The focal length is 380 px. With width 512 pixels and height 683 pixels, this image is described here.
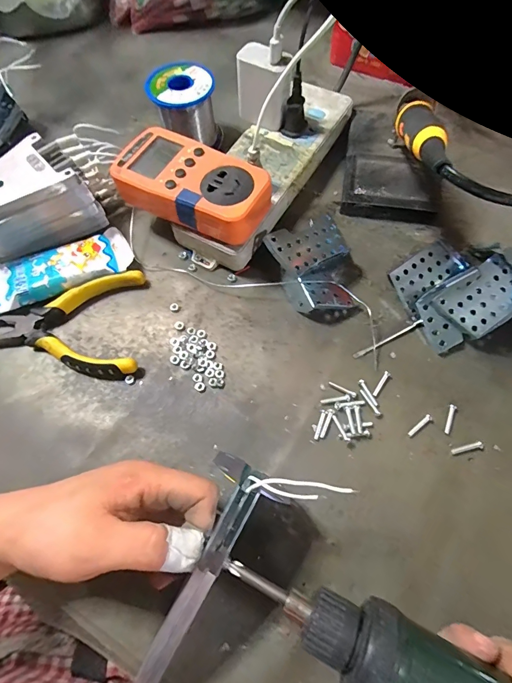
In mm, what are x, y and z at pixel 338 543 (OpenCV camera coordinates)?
(55, 134, 251)

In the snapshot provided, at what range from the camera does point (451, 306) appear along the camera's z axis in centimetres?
30.1

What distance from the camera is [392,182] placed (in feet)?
1.20

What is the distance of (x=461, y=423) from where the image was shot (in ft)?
0.93

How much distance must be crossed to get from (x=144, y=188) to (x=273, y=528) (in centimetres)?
27.2

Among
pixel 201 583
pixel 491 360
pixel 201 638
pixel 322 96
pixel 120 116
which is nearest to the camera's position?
pixel 201 583

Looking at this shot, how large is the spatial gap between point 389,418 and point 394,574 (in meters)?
0.10

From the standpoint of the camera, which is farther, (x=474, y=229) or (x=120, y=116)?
(x=120, y=116)

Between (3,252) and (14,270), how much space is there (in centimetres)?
2.4

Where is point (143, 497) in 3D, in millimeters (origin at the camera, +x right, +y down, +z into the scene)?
(-60, 84, 204)

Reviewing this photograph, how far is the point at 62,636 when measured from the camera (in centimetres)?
28.0

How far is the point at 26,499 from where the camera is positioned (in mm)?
199

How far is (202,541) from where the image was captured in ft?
0.64

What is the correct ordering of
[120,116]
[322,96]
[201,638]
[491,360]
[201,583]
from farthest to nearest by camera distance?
[120,116], [322,96], [491,360], [201,638], [201,583]

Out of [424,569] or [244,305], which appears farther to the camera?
[244,305]

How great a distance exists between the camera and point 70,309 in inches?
12.98

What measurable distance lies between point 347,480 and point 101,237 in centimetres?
29.3

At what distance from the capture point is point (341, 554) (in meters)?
0.25

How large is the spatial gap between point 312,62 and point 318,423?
450 mm

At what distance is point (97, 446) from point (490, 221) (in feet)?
1.32

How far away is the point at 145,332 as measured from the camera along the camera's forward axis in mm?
323

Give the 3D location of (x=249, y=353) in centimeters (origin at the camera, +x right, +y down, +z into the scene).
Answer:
(-0.5, 1.0, 31.2)

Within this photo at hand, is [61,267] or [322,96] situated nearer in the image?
[61,267]
